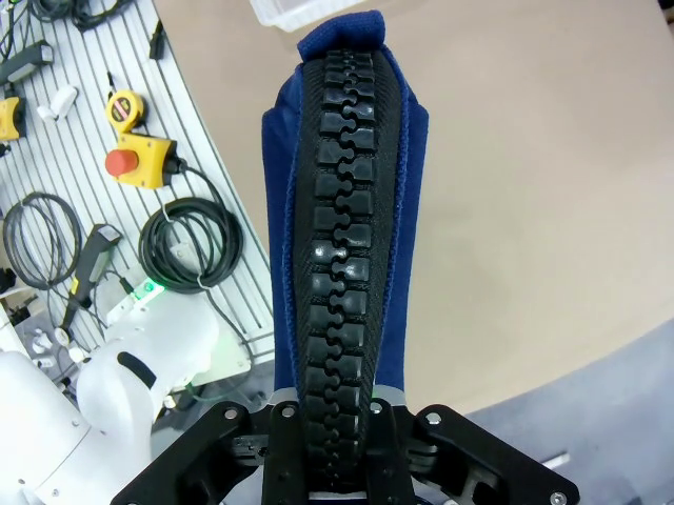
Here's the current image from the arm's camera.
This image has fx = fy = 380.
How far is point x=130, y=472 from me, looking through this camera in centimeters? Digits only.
31.1
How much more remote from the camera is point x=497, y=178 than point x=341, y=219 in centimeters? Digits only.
30.0
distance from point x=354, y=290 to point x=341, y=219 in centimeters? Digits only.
1.5
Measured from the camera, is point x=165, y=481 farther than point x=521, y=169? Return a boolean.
false
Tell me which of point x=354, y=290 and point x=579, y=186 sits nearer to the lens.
point x=354, y=290
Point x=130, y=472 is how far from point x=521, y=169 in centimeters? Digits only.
52.3
